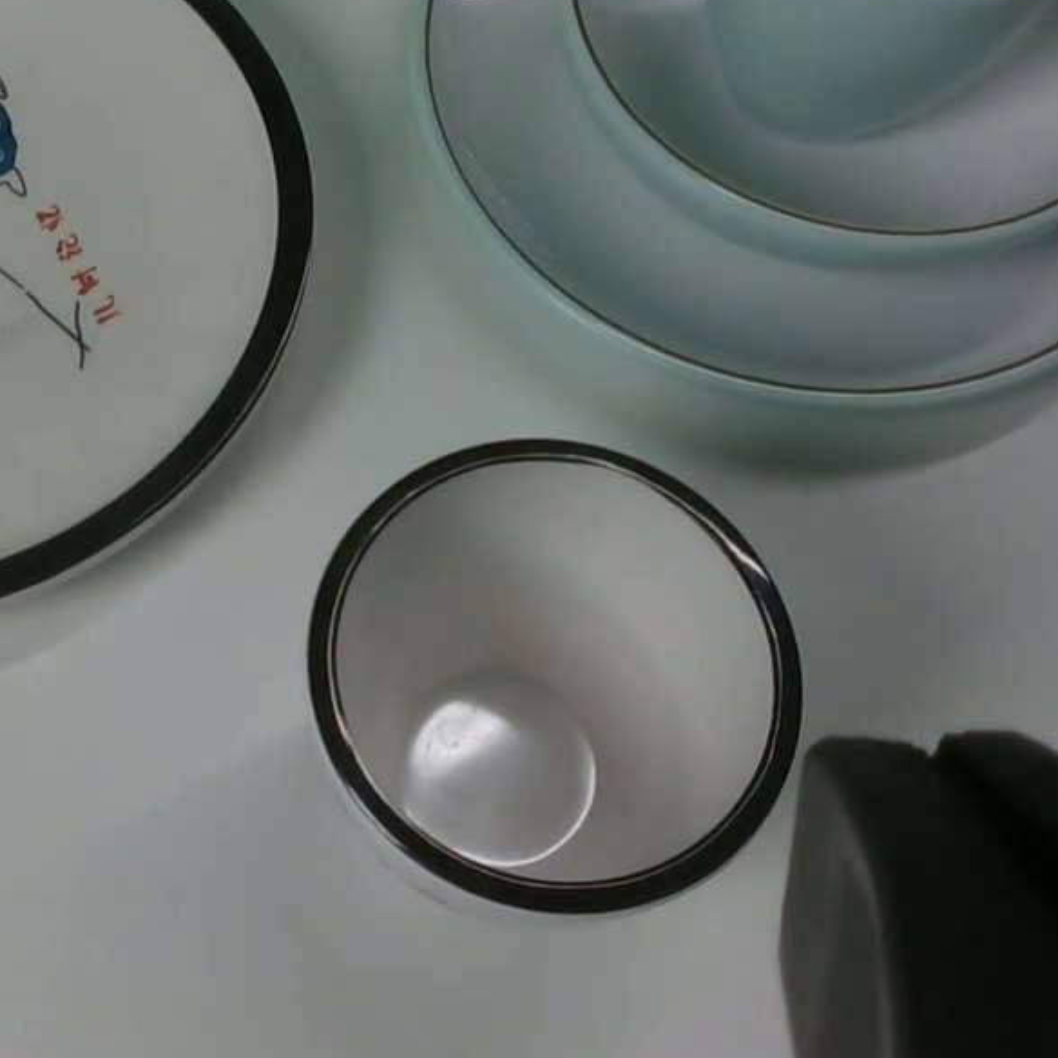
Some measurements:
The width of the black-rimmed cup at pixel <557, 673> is 8 centimeters.
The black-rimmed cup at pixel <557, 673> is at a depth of 32 centimeters.
